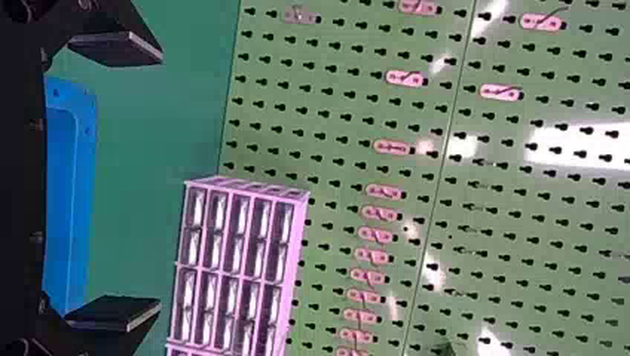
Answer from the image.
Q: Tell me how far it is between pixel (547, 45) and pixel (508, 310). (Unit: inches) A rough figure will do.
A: 23 inches
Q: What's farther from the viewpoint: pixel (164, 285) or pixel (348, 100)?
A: It's pixel (348, 100).
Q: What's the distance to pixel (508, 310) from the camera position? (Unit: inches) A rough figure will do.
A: 28 inches or so.
